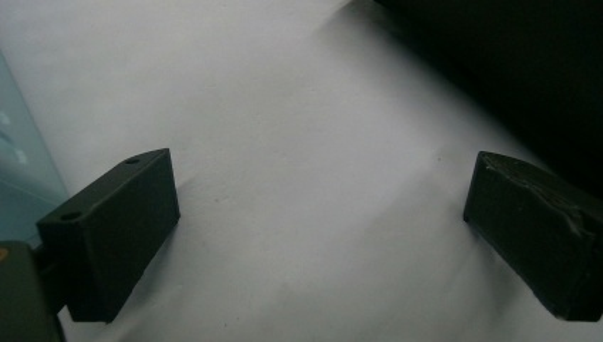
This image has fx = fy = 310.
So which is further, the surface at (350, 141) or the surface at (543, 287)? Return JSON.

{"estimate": "surface at (350, 141)"}

